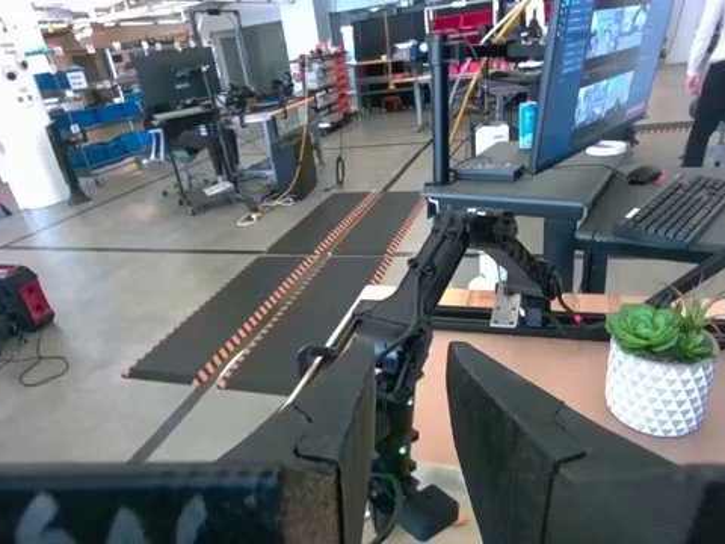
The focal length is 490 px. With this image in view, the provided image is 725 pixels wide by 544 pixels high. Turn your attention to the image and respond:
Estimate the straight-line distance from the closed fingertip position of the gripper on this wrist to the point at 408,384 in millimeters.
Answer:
412

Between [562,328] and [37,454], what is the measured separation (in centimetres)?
231.1

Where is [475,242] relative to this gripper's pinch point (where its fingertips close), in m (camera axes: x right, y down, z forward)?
(0.130, -0.057, 0.506)

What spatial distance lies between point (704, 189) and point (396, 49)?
5756 mm

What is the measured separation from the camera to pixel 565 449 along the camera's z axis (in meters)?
0.060

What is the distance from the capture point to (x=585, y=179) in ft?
4.296

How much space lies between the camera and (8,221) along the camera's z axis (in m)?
5.539

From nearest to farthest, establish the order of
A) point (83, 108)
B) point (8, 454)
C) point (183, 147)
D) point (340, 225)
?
point (8, 454) < point (340, 225) < point (183, 147) < point (83, 108)

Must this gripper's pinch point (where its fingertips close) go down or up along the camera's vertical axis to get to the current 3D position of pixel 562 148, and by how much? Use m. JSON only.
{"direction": "up", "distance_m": 0.314}

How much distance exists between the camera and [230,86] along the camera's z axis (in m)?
5.246

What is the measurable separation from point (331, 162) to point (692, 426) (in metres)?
5.556

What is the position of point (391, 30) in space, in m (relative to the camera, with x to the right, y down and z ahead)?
(0.375, -3.066, 6.223)

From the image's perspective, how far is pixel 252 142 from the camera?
599.1 cm

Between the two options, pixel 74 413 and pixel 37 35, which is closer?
pixel 74 413

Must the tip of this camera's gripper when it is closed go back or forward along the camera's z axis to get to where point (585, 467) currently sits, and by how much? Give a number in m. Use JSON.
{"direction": "back", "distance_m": 0.054}

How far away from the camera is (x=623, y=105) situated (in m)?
1.343

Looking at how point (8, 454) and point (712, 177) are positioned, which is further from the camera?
point (8, 454)

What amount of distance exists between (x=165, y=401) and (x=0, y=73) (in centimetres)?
475.9

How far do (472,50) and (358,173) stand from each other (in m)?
4.263

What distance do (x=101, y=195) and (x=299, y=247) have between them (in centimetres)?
362.5

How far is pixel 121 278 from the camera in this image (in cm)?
374.3

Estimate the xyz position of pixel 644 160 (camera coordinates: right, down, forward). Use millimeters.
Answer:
(909, -358, 1563)

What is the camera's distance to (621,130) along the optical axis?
145.4 centimetres

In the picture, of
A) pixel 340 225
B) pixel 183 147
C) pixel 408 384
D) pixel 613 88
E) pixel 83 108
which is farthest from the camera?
pixel 83 108

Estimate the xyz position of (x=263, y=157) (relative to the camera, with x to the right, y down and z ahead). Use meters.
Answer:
(-1.134, -1.308, 5.632)

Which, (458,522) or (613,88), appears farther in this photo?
(613,88)

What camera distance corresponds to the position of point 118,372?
264.0 cm
